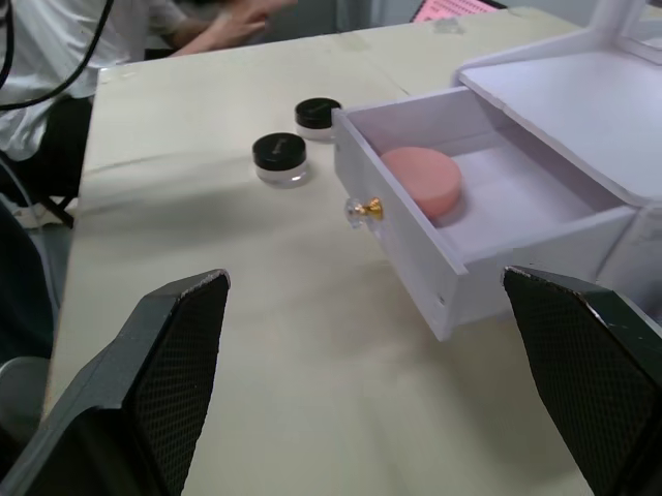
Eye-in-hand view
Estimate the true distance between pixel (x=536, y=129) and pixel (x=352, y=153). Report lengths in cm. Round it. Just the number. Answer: 10
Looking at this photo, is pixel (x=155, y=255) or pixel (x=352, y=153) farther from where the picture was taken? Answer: pixel (x=155, y=255)
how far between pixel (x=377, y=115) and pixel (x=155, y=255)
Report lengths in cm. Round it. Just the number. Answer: 20
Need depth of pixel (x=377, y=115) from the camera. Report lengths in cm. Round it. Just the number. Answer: 25
